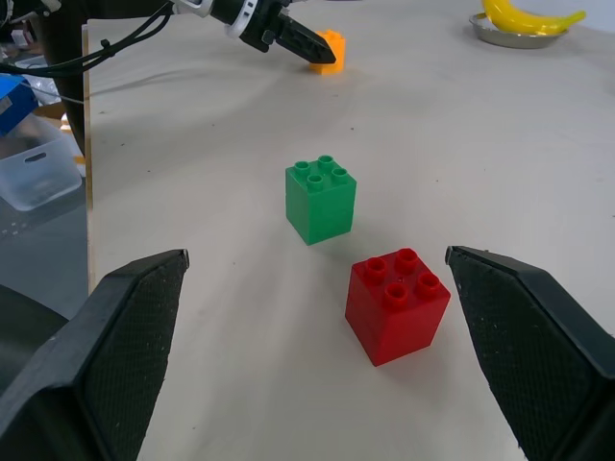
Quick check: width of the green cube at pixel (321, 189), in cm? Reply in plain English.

A grasp on the green cube at pixel (321, 189) requires a jaw opening of about 4.2 centimeters.

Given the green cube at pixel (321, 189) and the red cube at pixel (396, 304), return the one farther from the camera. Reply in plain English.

Between the red cube at pixel (396, 304) and the green cube at pixel (321, 189), the one that lies farther from the camera is the green cube.

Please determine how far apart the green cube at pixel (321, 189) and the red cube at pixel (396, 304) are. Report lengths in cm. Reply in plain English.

The estimated distance from the red cube at pixel (396, 304) to the green cube at pixel (321, 189) is 8.4 centimeters.

